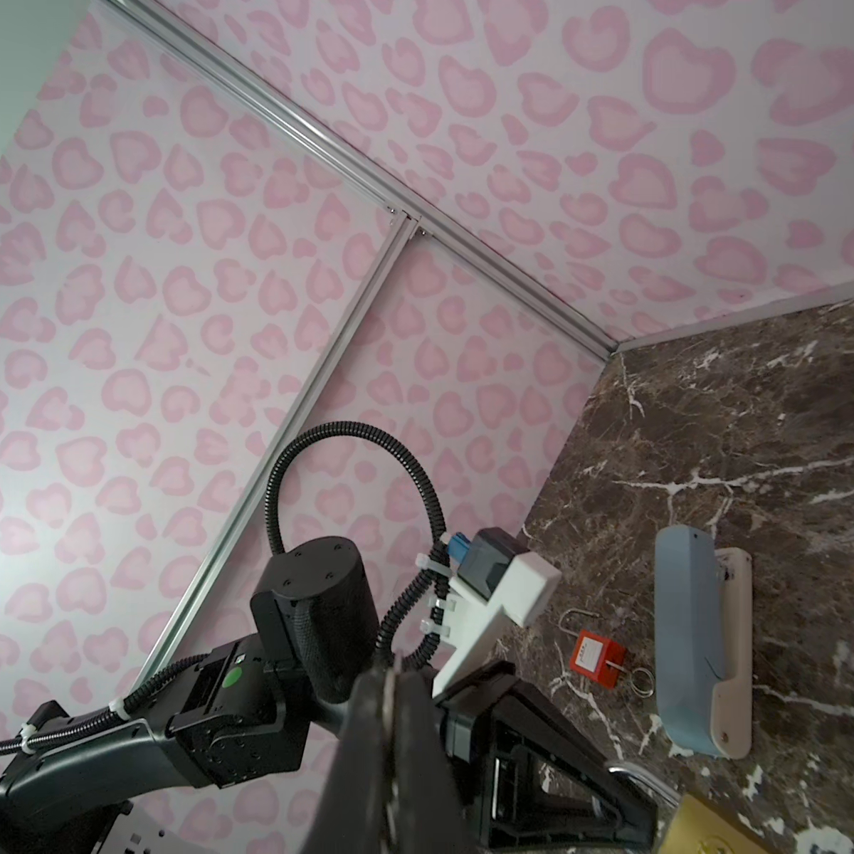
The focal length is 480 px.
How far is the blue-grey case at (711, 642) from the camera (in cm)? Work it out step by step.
Real size: about 7.0 cm
Edge pixels: (655, 642), (751, 642)
Apparent size = 751 - 655 = 96 px
Distance from the camera = focal length * real size / apparent size = 480 * 7.0 / 96 = 35.0 cm
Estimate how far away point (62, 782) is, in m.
0.339
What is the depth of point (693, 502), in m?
0.477
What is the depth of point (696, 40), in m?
0.366
